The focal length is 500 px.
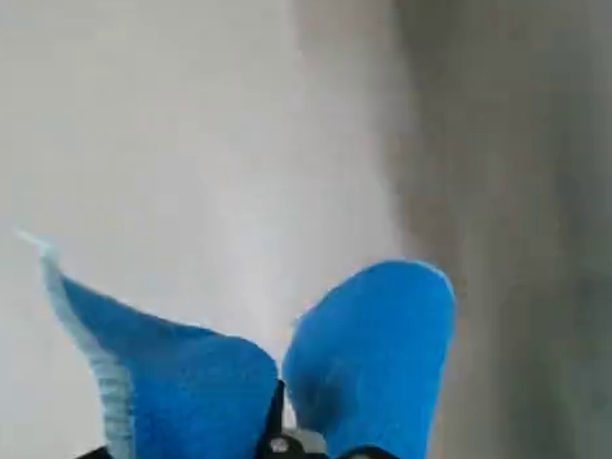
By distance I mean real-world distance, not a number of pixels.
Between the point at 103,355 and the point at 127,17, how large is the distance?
37.9 centimetres

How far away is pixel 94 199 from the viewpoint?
458 mm

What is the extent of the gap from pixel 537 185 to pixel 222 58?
26.7 cm

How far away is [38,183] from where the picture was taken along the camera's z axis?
0.465 meters

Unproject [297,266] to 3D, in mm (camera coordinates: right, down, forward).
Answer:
(-8, 32, 439)

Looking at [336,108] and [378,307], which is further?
[336,108]

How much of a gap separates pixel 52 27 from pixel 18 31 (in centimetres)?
3.4

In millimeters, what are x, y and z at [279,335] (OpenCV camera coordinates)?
(-25, 98, 458)

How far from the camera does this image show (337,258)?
0.432m

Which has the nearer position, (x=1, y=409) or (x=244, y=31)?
(x=244, y=31)

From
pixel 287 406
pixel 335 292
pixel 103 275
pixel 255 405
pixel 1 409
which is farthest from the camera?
pixel 1 409

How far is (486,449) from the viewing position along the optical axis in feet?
1.475

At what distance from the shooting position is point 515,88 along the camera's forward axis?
377 mm

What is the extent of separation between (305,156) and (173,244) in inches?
5.78

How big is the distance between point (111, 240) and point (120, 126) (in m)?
0.107

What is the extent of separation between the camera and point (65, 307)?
12.8 centimetres

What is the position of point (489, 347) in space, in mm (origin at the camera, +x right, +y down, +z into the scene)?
(155, 100, 427)

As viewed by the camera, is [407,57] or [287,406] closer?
[287,406]

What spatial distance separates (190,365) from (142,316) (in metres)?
0.025

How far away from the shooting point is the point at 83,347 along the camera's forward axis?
118 millimetres

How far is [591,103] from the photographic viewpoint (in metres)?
0.371

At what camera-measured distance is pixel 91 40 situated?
423 mm

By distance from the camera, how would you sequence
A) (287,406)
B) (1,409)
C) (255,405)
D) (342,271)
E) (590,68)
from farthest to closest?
(1,409)
(342,271)
(590,68)
(287,406)
(255,405)
